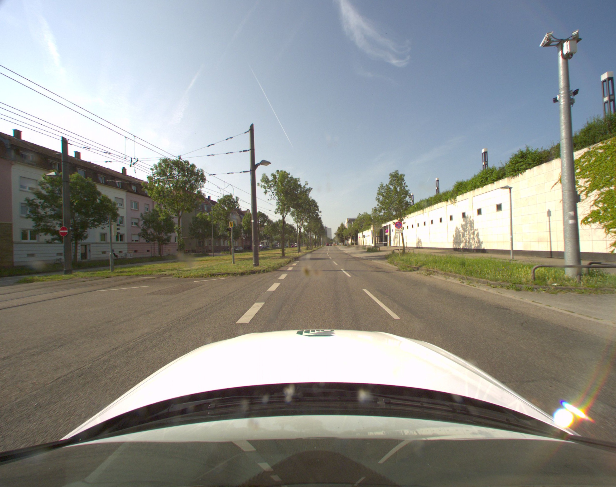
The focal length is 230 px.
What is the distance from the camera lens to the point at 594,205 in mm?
11730

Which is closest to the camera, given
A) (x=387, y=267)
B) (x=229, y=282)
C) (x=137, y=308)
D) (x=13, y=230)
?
(x=137, y=308)

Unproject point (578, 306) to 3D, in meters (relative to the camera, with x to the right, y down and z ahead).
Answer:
(6.10, 1.44, 5.27)

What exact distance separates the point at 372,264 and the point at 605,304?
41.3ft

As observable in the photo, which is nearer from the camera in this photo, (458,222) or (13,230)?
(458,222)

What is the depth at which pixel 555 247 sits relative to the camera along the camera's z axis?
45.5ft

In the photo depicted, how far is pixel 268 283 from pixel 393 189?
54.8 ft

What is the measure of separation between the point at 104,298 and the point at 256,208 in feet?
26.6

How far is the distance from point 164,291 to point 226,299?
2.87 m

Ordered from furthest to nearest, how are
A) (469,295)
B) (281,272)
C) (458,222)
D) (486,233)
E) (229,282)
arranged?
(458,222), (486,233), (281,272), (229,282), (469,295)

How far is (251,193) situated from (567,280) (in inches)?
534

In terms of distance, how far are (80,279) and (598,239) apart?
26.9m

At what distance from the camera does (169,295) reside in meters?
7.22

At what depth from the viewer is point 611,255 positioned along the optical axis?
11102 mm

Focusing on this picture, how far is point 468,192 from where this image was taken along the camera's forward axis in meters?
22.2

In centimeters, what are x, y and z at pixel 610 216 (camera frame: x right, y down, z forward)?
(1433, -119, 1109)

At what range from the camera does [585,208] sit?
39.8 feet

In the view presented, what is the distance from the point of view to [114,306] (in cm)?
605

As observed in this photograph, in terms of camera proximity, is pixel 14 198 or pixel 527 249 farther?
pixel 14 198

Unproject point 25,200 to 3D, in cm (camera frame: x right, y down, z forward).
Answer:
(-3472, -496, 2790)

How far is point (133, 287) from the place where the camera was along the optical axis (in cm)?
865

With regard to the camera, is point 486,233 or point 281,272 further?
point 486,233

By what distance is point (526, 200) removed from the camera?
51.8 feet
